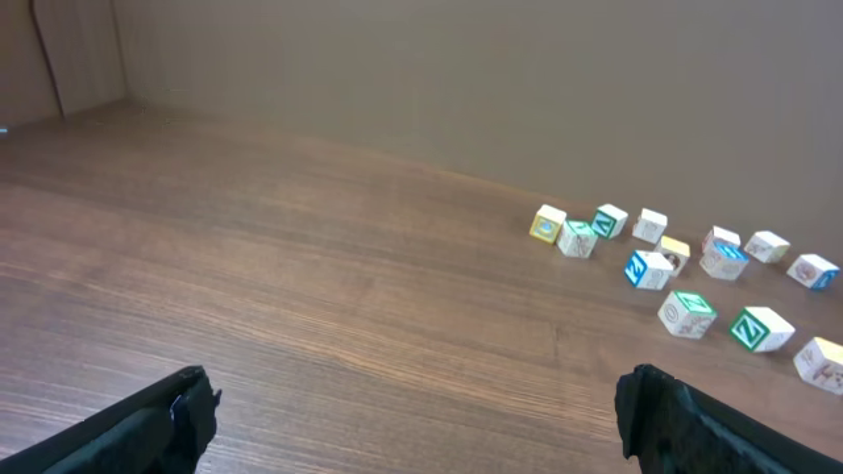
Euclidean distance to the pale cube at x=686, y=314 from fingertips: 15 in
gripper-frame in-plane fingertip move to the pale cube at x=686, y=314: right: 9 in, then down: 6 in
